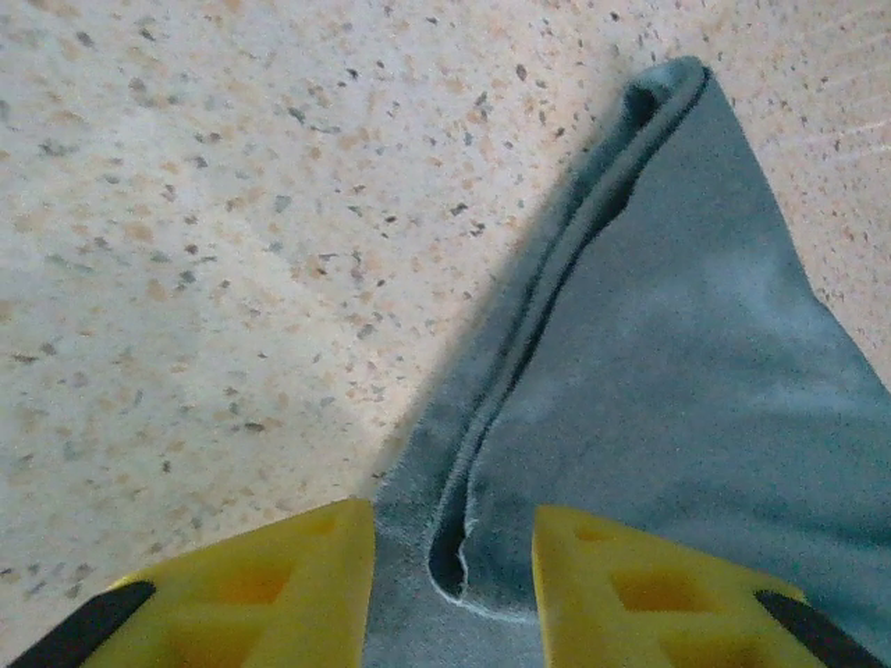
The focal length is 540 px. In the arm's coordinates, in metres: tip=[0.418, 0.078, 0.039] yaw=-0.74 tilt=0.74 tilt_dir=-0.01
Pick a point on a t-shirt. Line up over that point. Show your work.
T-shirt: at (668, 362)
Where the gripper would land: (383, 493)
Error right in the image ≈ 0.088 m
Error up in the image ≈ 0.025 m
Image right, in the arm's axes = (cos(yaw), sin(yaw)) = (cos(-0.74), sin(-0.74)) = (0.738, -0.674)
Image up, in the arm's axes = (-sin(yaw), cos(yaw)) = (0.674, 0.738)
Move = error right × image right + error up × image up = 0.088 × (0.738, -0.674) + 0.025 × (0.674, 0.738) = (0.082, -0.041) m
New position = tip + move = (0.418, 0.078) + (0.082, -0.041) = (0.500, 0.037) m
Distance to move = √(0.082² + (-0.041)²) = 0.092 m
Lined up already (within 0.02 m)? 0.092 ≥ 0.02, so no
